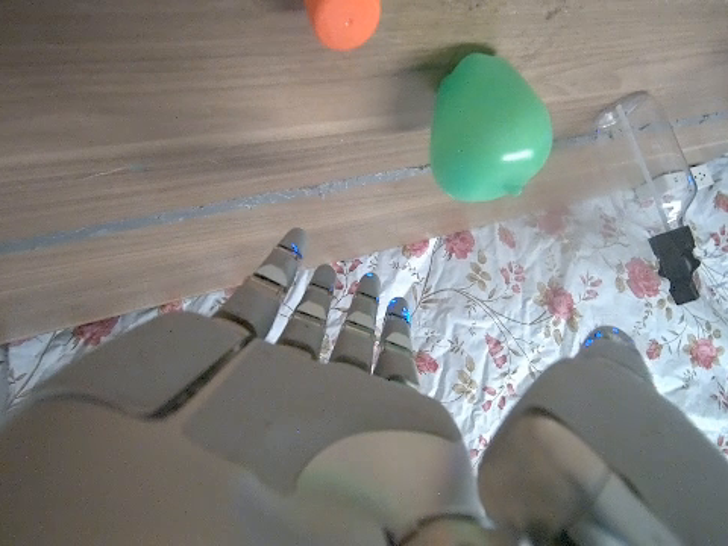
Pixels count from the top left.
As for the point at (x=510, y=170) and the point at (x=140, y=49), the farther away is the point at (x=510, y=170).
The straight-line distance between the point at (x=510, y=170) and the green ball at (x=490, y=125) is 0.027 metres.
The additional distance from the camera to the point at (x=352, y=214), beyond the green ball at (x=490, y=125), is 0.202 metres.
